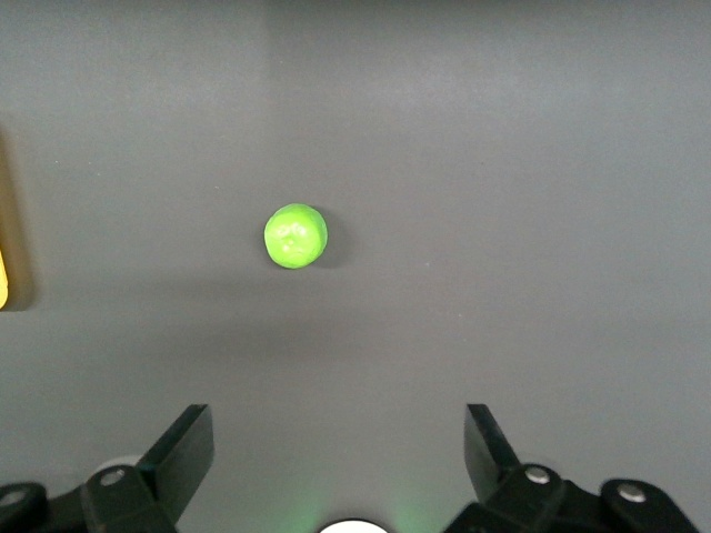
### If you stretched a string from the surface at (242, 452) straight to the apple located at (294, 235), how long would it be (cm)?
It comes to 37.1 centimeters.

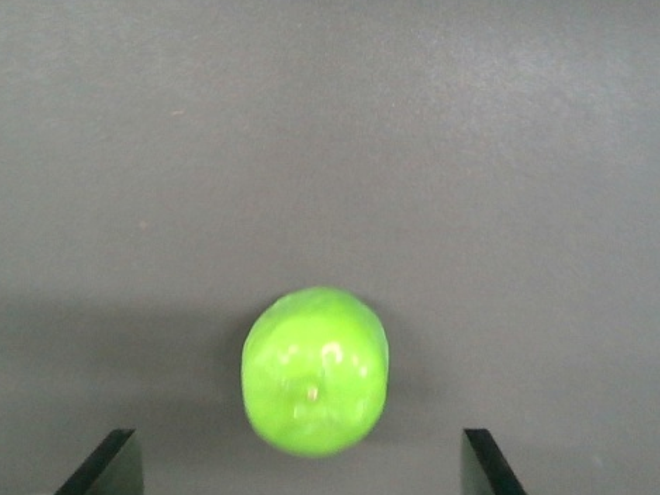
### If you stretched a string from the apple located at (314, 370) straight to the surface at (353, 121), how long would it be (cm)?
It comes to 13.6 centimeters.

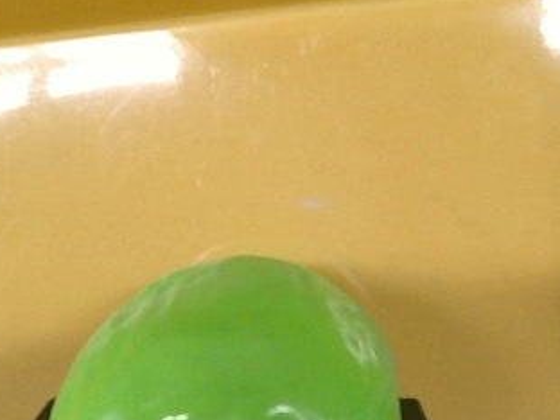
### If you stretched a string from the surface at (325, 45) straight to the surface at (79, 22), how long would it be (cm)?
It comes to 6.4 centimeters.

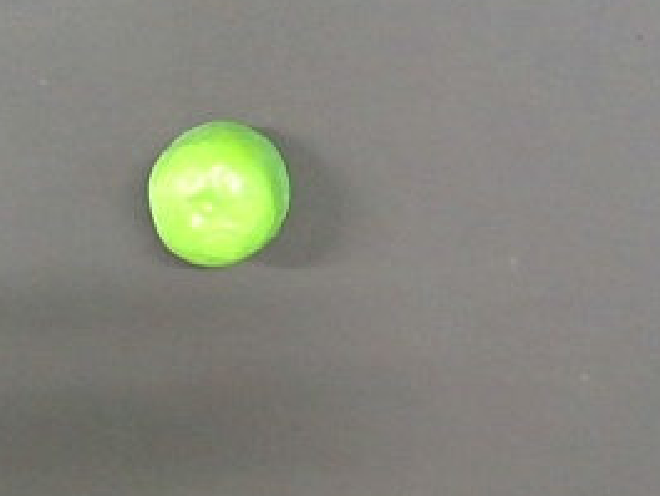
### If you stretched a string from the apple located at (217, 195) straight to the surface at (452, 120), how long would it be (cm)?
It comes to 14.7 centimeters.

